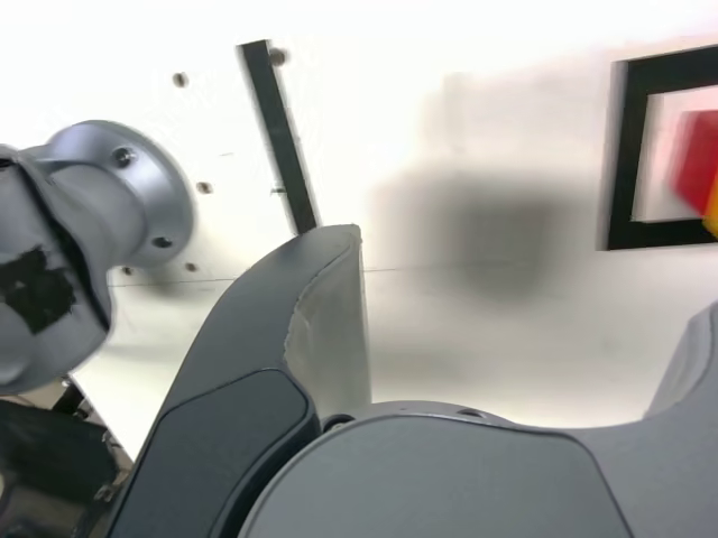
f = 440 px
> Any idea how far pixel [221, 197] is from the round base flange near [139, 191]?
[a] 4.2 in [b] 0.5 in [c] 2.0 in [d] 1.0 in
c
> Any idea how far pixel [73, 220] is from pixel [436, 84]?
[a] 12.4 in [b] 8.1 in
b
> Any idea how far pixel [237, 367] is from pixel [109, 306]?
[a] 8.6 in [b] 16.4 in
a
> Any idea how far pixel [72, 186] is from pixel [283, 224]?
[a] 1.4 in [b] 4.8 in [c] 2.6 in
b
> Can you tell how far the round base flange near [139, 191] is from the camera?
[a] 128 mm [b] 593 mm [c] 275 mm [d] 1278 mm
c
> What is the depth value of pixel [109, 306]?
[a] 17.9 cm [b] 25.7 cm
b
